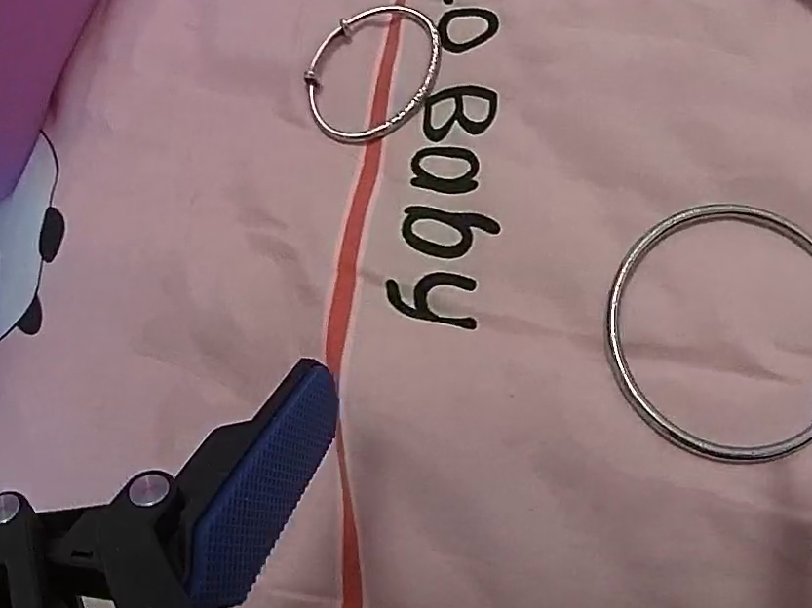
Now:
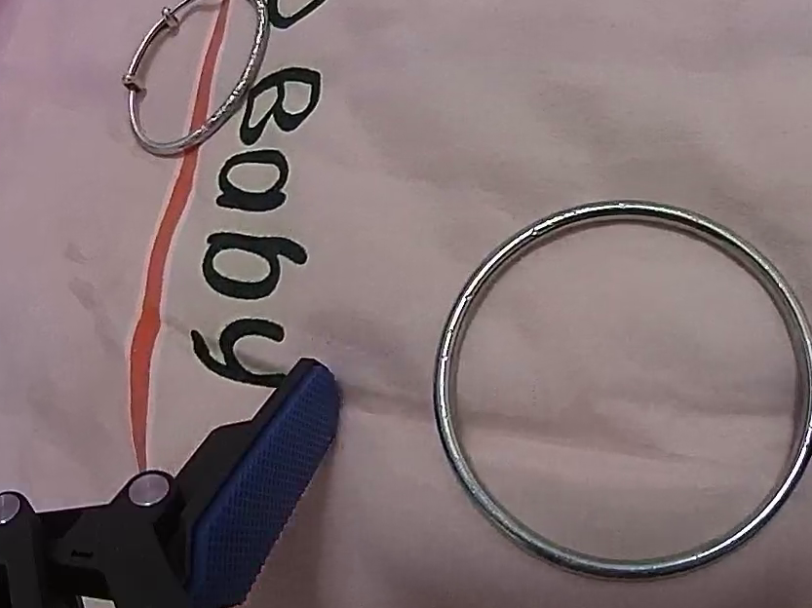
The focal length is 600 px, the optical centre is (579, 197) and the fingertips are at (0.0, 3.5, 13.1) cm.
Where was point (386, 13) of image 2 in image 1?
[548, 52]
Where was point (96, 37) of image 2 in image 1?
[254, 33]
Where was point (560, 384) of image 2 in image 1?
[694, 325]
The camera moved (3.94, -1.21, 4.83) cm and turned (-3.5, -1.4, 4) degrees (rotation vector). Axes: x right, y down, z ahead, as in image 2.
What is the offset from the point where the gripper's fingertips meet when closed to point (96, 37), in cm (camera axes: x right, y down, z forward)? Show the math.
Match in image 1: (254, 33)
Lens distortion: too large to triangulate
Depth ≈ 14.2 cm
Right of the camera ≈ -15.7 cm
Down from the camera ≈ -5.2 cm
From the fingertips = (right, down, depth) - fingertips = (-15.7, -5.2, 14.2) - (0.0, 3.5, 13.1) = (-15.7, -8.7, 1.1) cm
Would the fingertips close on that exact spot? no
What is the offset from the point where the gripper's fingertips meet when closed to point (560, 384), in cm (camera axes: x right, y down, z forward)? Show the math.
Match in image 1: (694, 325)
Lens distortion: small
Corrected for the turn = (694, 325) rotated by (3.5, 1.4, -4) degrees = (715, 279)
Shift in x = 715 - 560 = 155 px
Pixels from centre = 715 - 579 = 136 px
Depth = (focal length · move right - pixels from centre · move ahead) / shift = (600 · 3.94 - 136 · 4.83) / 155 = (2364 - 656.88) / 155 = 1707.12 / 155 = 11.0 cm
Right of the camera = (x - centre x) · depth / focal length = (560 - 579) · 11.0 / 600 = -0.3 cm
Down from the camera = (y - centre y) · depth / focal length = (384 - 197) · 11.0 / 600 = 3.4 cm
From the fingertips = (right, down, depth) - fingertips = (-0.3, 3.4, 11.0) - (0.0, 3.5, 13.1) = (-0.3, -0.1, -2.1) cm
Would the fingertips close on that exact spot? yes
